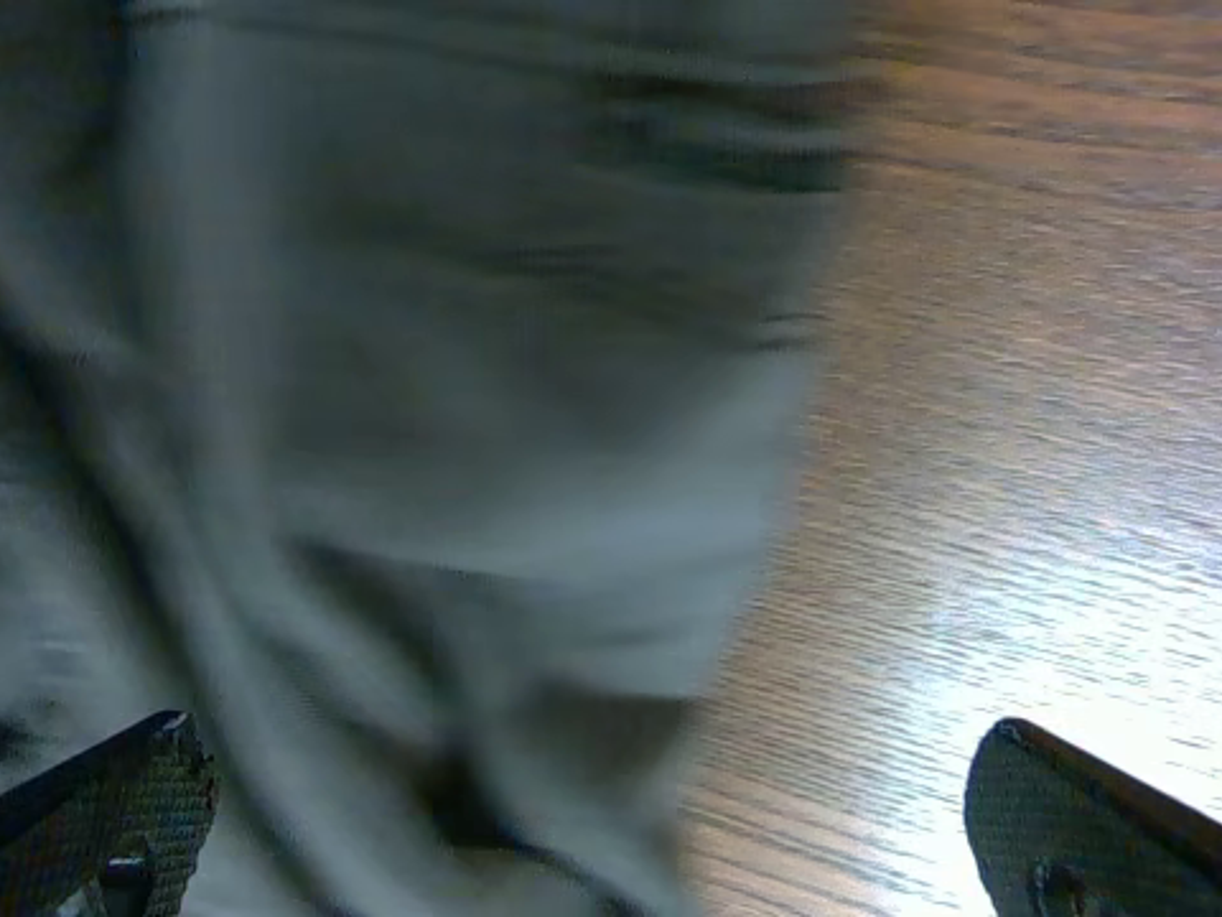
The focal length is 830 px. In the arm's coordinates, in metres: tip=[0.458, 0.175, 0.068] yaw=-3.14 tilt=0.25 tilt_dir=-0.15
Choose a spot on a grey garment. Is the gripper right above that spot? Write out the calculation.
Grey garment: at (383, 250)
Where the gripper would land: (684, 491)
Offset right in the image: about -0.059 m
Offset up in the image: about 0.044 m
Image right, in the arm's axes = (cos(yaw), sin(yaw)) = (cos(-3.14), sin(-3.14)) = (-1.000, -0.002)
Image up, in the arm's axes = (-sin(yaw), cos(yaw)) = (0.002, -1.000)
Move = offset right * image right + offset up * image up = -0.059 * (-1.000, -0.002) + 0.044 * (0.002, -1.000) = (0.059, -0.044) m
Goal = tip + move = (0.458, 0.175) + (0.059, -0.044) = (0.517, 0.131) m
Length of the move = sqrt(0.059^2 + (-0.044)^2) = 0.074 m
Lined up (within 0.02 m)? 0.074 >= 0.02, so no
